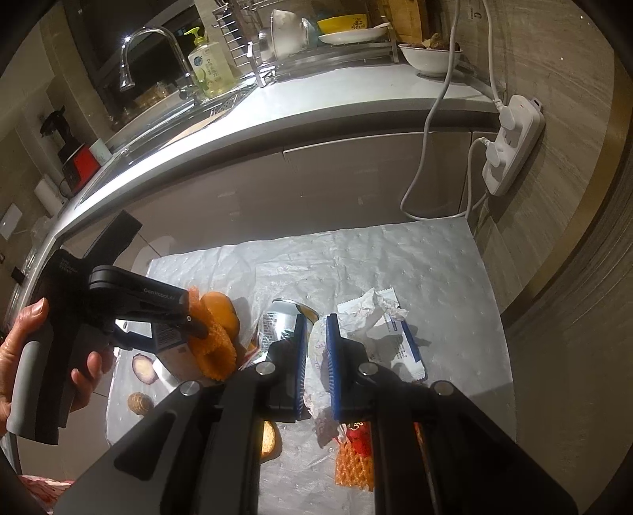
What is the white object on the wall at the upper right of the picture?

It is a power strip with cords plugged into it.

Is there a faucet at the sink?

Yes, there is a curved metal faucet at the sink.

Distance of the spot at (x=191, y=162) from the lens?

~35.2cm

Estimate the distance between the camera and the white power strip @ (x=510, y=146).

~21.2cm

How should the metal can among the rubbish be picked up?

Grip it gently around its sides so that it doesn't get crushed or slip.

